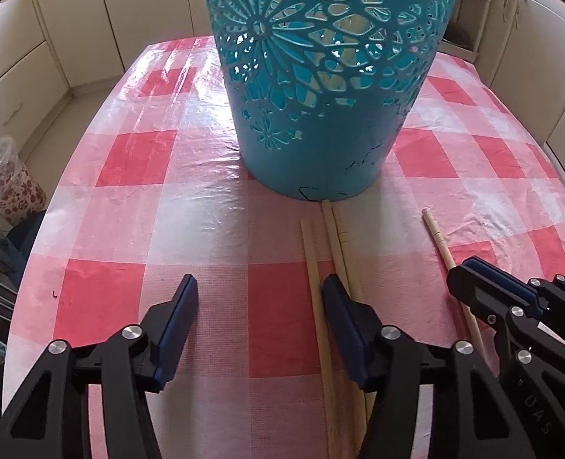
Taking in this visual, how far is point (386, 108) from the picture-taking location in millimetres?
100

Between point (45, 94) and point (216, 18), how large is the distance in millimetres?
1380

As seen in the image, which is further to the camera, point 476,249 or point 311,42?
point 476,249

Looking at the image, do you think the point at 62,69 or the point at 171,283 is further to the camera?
the point at 62,69

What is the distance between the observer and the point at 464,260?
13.1 cm

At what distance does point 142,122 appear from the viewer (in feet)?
0.63

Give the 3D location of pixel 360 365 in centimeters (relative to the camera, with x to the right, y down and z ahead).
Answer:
(2.4, 4.1, 7.1)

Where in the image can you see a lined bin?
(8, 186)

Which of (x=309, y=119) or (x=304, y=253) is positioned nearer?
(x=309, y=119)

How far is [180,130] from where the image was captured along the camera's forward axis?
7.40 inches

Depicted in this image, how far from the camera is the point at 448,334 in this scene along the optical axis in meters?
0.12

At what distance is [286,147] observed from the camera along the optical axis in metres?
0.12

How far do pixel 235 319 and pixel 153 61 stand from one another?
30.7 cm

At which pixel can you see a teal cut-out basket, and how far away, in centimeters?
[326, 81], 8.7 centimeters

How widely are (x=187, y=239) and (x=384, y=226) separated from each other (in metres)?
0.11

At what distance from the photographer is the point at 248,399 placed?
10.1cm

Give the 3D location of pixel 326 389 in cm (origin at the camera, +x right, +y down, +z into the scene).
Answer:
(2.1, 7.2, 10.5)

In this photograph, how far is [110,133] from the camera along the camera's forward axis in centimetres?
18.1

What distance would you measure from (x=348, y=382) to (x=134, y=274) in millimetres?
121
